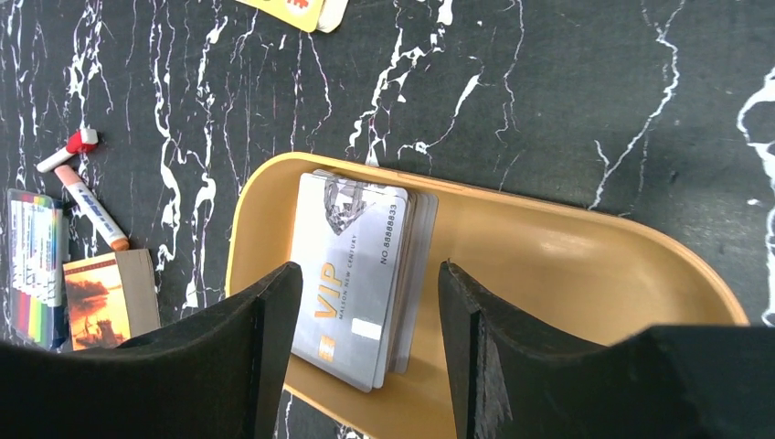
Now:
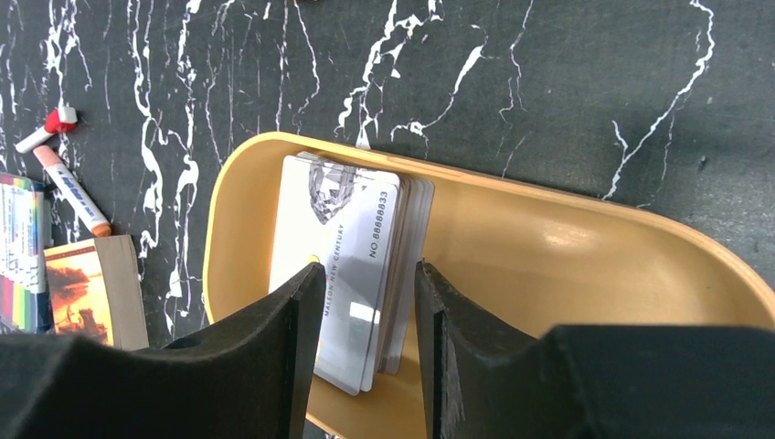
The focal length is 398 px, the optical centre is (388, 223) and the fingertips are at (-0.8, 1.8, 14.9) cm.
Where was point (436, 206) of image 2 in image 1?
[440, 217]
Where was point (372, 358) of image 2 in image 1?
[383, 358]
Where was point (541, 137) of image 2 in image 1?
[533, 155]
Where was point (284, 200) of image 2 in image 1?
[301, 214]
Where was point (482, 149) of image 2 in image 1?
[480, 166]
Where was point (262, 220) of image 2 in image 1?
[280, 233]
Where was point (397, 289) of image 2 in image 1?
[406, 293]
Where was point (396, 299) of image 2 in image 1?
[404, 302]
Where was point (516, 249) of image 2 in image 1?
[514, 255]
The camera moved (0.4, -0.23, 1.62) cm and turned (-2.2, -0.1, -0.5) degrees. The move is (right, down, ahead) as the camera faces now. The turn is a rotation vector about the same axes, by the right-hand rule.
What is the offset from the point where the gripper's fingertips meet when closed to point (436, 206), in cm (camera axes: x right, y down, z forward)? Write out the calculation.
Same point in image 1: (440, 217)
Lens distortion: small
Without the rotation = (440, 217) rotated by (2.2, 0.1, 0.5) degrees = (441, 202)
Shift in x = 441 - 436 = 5 px, too small to triangulate
Depth by eye ≈ 15.6 cm
Right of the camera = (x - centre x) · depth / focal length = (436 - 388) · 15.6 / 398 = 1.9 cm
Down from the camera = (y - centre y) · depth / focal length = (206 - 223) · 15.6 / 398 = -0.7 cm
From the fingertips = (right, down, depth) - fingertips = (1.9, -0.7, 15.6) - (-0.8, 1.8, 14.9) = (2.7, -2.5, 0.7) cm
If I closed now, would that point be between the fingertips? no
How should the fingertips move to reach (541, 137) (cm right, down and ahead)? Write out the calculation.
Same point in image 1: (533, 155)
Lens distortion: small
Without the rotation = (533, 155) rotated by (2.2, 0.1, 0.5) degrees = (536, 140)
Shift in x = 536 - 541 = -5 px, too small to triangulate
Depth by eye ≈ 14.0 cm
Right of the camera = (x - centre x) · depth / focal length = (541 - 388) · 14.0 / 398 = 5.4 cm
Down from the camera = (y - centre y) · depth / focal length = (137 - 223) · 14.0 / 398 = -3.0 cm
From the fingertips = (right, down, depth) - fingertips = (5.4, -3.0, 14.0) - (-0.8, 1.8, 14.9) = (6.2, -4.8, -0.9) cm
If I closed now, would that point be between the fingertips? no
